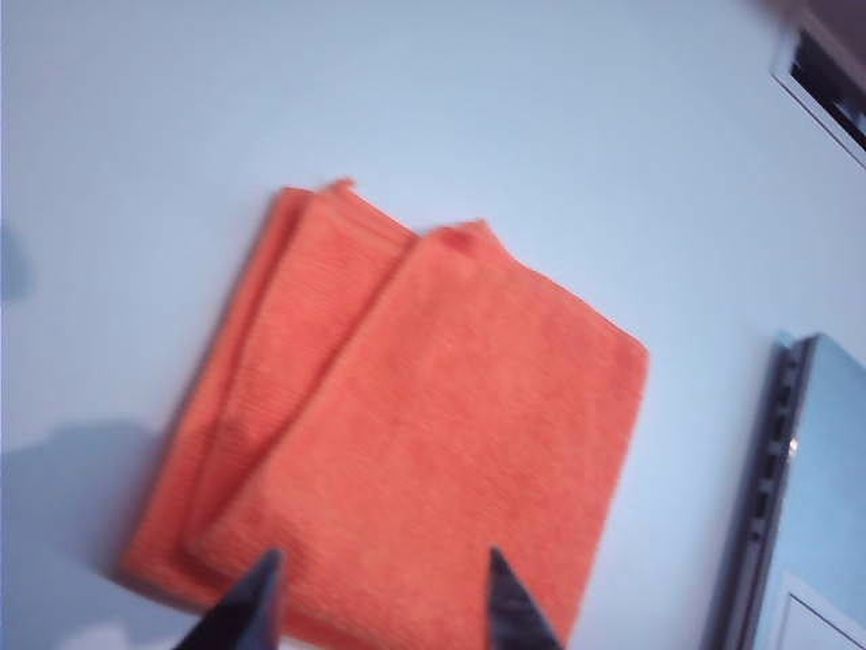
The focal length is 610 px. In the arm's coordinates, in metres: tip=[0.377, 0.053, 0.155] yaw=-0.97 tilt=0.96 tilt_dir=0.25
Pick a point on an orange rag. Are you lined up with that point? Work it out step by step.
Orange rag: pixel (410, 405)
Going straight down, the gripper lands at: (240, 566)
Gap right in the picture ≈ 0.049 m
Gap up in the picture ≈ 0.056 m
Picture right, in the arm's axes = (cos(yaw), sin(yaw)) = (cos(-0.97), sin(-0.97)) = (0.565, -0.825)
Picture up, in the arm's axes = (-sin(yaw), cos(yaw)) = (0.825, 0.565)
Move = gap right · picture right + gap up · picture up = 0.049 · (0.565, -0.825) + 0.056 · (0.825, 0.565) = (0.074, -0.009) m
New position = tip + move = (0.377, 0.053) + (0.074, -0.009) = (0.451, 0.044) m
Distance to move = √(0.074² + (-0.009)²) = 0.075 m
Lined up (within 0.02 m)? 0.075 ≥ 0.02, so no
